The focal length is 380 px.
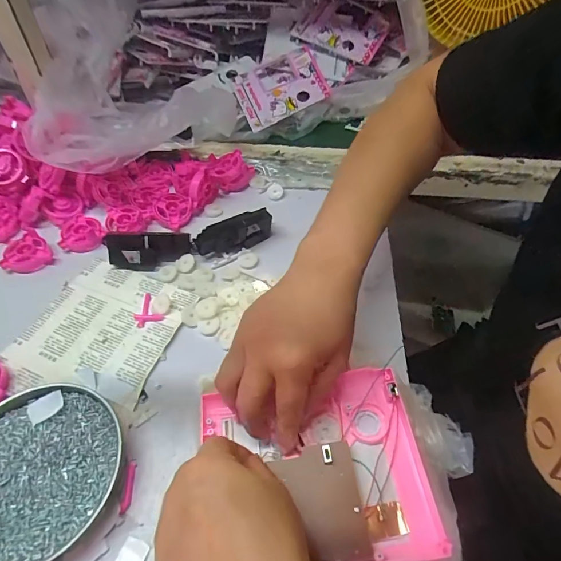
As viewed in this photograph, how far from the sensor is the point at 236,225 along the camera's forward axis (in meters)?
0.46

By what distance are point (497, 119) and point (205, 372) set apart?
35.7 centimetres

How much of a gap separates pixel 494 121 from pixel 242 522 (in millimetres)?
370

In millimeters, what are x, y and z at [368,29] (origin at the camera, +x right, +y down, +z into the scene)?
(150, -428, 653)

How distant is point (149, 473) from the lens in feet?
1.05

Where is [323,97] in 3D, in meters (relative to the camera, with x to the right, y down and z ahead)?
(0.069, -0.297, 0.622)

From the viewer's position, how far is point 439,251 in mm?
961

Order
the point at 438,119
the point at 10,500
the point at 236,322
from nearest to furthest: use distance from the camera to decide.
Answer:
1. the point at 10,500
2. the point at 438,119
3. the point at 236,322

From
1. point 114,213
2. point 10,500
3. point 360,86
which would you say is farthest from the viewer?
point 360,86

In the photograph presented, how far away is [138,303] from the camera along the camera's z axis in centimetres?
42.2

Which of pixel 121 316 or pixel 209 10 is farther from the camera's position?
pixel 209 10

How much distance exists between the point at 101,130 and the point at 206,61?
10.99 inches

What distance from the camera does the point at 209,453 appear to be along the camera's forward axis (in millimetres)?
228

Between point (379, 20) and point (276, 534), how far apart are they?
2.472ft

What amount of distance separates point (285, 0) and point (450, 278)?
0.71 meters

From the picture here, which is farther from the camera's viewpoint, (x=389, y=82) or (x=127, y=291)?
(x=389, y=82)

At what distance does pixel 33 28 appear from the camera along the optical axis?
0.48m

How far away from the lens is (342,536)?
257mm

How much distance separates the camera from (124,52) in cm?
61.4

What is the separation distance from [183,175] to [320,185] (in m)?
0.20

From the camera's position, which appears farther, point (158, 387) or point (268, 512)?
point (158, 387)

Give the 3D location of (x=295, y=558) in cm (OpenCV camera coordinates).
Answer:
(0.7, 13.1, 18.1)

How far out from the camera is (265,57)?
0.65m
